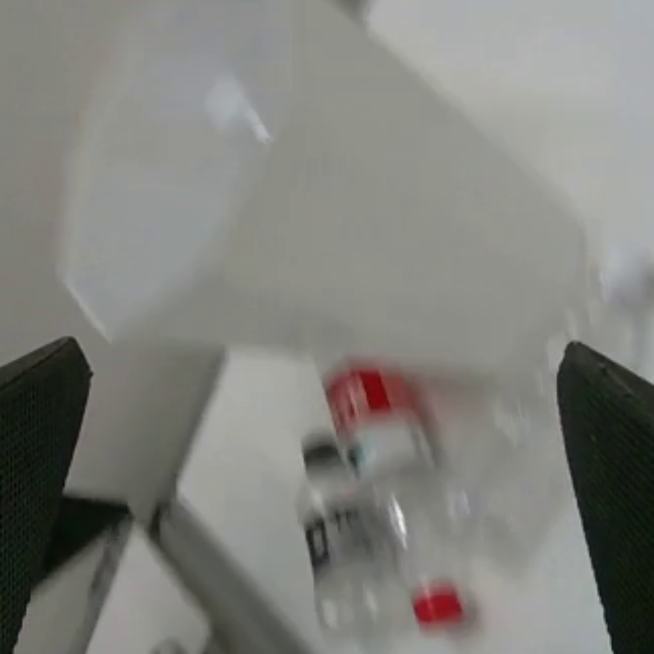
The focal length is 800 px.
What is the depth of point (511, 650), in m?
0.501
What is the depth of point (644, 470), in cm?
10.7
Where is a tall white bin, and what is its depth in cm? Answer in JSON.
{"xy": [276, 189], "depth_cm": 36.1}
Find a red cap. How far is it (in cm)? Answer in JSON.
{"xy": [438, 608], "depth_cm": 50.7}
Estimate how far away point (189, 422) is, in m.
0.919
